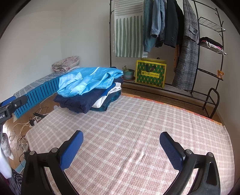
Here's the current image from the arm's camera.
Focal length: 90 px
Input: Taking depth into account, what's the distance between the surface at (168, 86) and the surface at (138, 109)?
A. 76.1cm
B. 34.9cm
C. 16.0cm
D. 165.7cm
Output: A
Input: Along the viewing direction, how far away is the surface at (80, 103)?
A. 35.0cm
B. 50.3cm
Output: A
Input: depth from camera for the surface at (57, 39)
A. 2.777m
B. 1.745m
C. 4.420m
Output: B
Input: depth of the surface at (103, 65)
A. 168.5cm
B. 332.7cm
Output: A
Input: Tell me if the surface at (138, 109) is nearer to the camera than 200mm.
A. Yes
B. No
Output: B
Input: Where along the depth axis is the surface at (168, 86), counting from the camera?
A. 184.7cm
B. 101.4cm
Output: B
